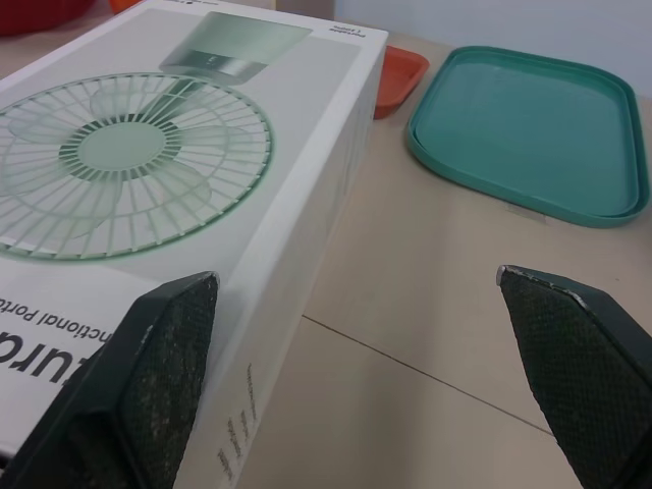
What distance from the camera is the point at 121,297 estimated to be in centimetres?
10.1

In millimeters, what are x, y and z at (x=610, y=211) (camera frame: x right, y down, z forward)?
(192, -24, 267)

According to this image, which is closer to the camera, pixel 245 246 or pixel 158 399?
pixel 158 399

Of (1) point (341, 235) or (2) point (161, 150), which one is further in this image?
(1) point (341, 235)

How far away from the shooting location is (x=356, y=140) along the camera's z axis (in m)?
0.204

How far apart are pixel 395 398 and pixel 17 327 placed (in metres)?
0.140

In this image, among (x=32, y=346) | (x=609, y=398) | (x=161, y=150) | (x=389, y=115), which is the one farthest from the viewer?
(x=389, y=115)

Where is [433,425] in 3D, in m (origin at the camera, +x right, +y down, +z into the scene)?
(0.045, 0.076, 0.169)

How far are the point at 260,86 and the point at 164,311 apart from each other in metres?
0.132

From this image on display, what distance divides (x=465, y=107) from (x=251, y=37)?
0.689 feet

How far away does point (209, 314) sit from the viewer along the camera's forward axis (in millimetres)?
95

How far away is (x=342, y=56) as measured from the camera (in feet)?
0.652

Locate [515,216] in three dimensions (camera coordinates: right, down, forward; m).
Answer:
(0.124, -0.020, 0.262)

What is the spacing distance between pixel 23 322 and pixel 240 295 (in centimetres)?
5.2

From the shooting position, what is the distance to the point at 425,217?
25.4 centimetres

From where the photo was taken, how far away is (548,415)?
0.264 feet

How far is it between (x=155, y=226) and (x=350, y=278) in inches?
4.75

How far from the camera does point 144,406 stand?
61 millimetres

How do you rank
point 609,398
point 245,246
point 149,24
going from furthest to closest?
point 149,24 → point 245,246 → point 609,398

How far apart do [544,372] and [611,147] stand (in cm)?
32.7

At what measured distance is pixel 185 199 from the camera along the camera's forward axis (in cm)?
12.7

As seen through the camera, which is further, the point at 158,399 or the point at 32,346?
the point at 32,346

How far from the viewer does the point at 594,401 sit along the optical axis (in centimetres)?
6.7
